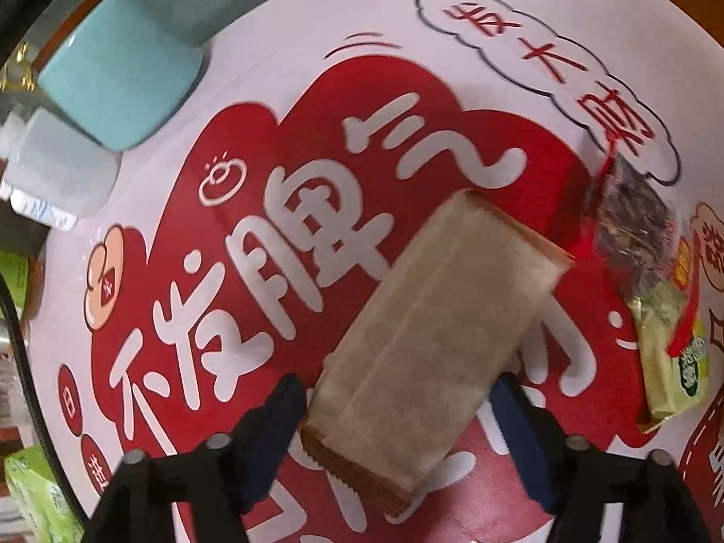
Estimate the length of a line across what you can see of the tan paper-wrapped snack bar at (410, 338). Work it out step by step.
Real size: about 5.5 cm
Endpoints: (364, 306), (487, 391)
Apparent size = sqrt((487 - 364)^2 + (391 - 306)^2) = 150 px
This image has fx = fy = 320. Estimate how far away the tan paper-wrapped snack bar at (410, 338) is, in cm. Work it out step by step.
Distance = focal length * real size / apparent size = 320 * 5.5 / 150 = 11.7 cm
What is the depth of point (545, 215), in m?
0.13
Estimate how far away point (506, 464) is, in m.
0.11
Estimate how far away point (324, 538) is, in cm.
11.6
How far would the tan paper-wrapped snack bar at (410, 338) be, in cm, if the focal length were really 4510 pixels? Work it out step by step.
Distance = focal length * real size / apparent size = 4510 * 5.5 / 150 = 165.4 cm
